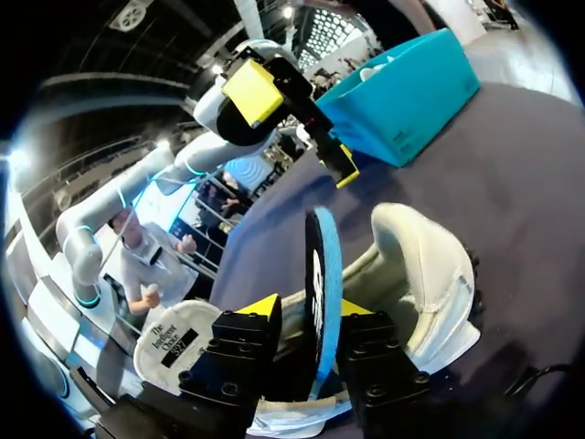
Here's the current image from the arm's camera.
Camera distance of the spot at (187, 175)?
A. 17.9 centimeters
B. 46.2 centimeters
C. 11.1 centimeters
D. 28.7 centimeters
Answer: B
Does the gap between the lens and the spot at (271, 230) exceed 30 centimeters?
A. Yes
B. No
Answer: A
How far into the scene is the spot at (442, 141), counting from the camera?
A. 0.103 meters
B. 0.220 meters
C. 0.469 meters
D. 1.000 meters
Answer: B
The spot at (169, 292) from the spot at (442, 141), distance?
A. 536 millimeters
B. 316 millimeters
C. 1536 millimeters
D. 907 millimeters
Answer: C
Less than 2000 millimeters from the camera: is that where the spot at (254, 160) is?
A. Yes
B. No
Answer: B
